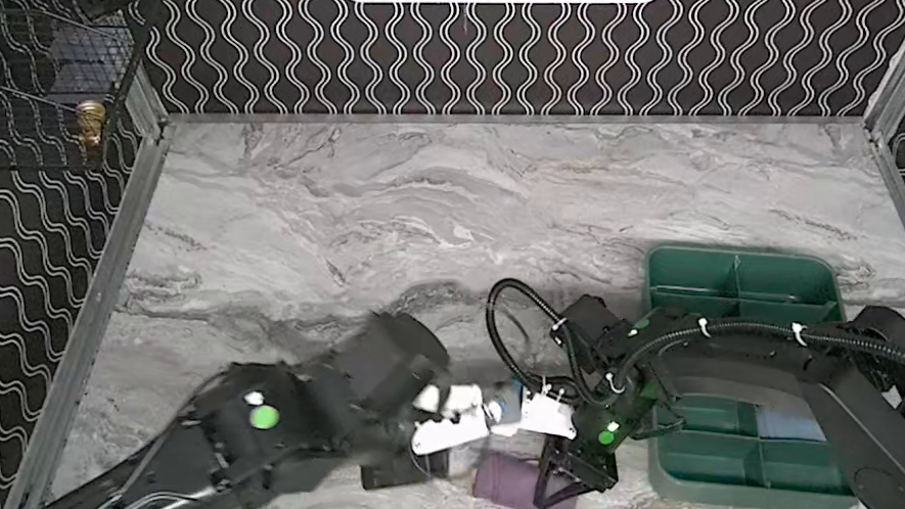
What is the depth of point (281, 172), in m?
1.162
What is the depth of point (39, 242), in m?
0.960
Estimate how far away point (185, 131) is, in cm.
121.9
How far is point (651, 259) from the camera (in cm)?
96.6
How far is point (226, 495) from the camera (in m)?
0.458
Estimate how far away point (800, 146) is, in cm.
119.7
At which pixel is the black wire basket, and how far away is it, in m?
(41, 54), 0.950 m
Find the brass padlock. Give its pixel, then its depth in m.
(89, 110), 0.835 m
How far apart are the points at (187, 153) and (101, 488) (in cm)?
80.1
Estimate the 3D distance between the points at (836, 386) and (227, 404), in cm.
39.4
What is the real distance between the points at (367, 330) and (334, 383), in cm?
4.3
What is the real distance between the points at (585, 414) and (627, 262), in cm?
31.6
